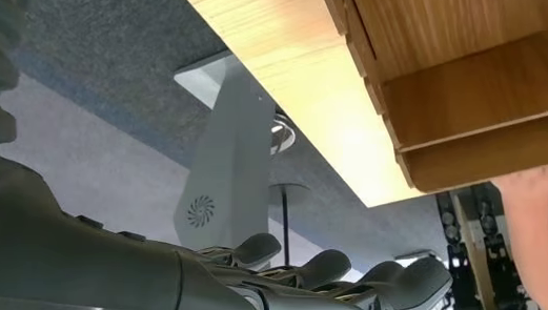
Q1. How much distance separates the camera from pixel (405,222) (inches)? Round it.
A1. 115 in.

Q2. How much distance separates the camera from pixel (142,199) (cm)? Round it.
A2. 245 cm.

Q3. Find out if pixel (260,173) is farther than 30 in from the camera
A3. Yes.

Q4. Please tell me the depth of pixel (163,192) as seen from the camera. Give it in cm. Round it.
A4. 239 cm.

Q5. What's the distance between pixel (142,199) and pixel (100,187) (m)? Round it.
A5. 0.23 m.

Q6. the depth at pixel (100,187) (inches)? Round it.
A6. 91 in.

